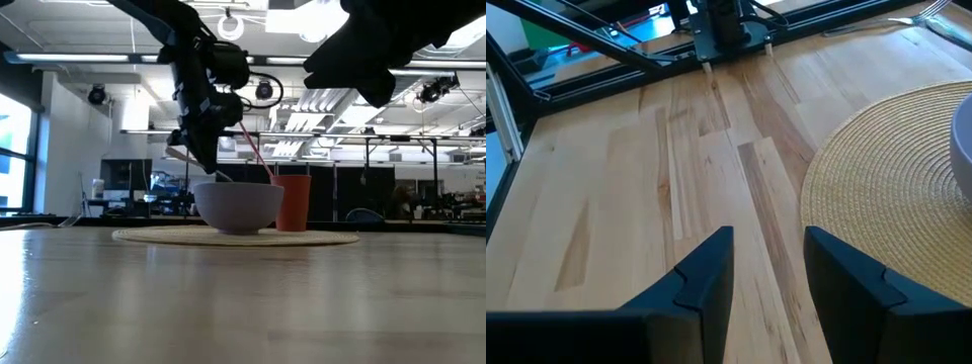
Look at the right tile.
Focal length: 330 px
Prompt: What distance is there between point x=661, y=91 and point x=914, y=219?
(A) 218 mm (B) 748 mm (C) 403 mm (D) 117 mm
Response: C

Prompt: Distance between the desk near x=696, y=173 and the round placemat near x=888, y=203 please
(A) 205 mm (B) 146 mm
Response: A

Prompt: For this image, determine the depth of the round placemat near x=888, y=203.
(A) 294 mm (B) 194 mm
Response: A

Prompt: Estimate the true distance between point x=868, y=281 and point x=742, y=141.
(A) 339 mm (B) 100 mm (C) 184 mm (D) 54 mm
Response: A

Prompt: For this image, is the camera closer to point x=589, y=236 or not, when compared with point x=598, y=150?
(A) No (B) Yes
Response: B

